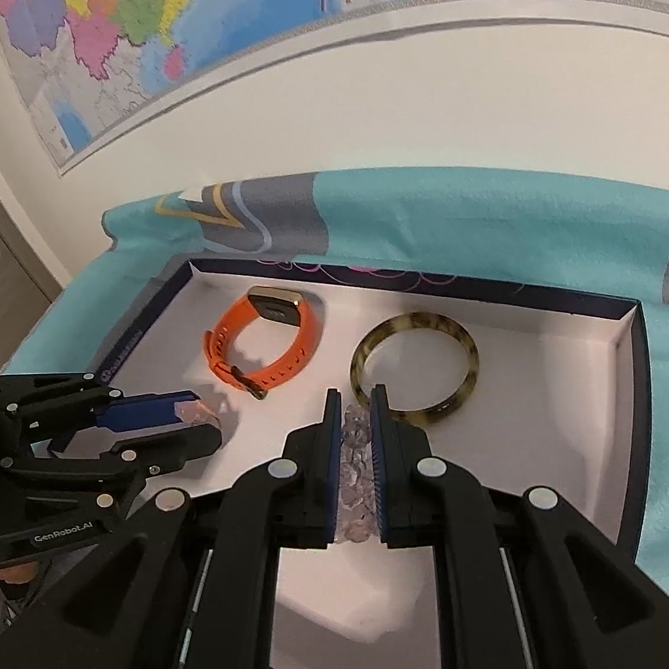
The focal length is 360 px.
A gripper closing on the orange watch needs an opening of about 2.5 in.
